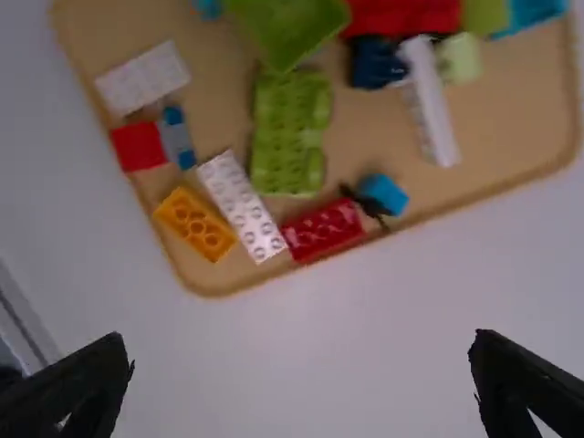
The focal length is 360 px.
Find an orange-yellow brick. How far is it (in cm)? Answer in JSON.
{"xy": [181, 212], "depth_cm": 28.4}
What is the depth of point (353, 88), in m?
0.29
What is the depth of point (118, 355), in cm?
9.0
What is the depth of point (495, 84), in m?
0.30
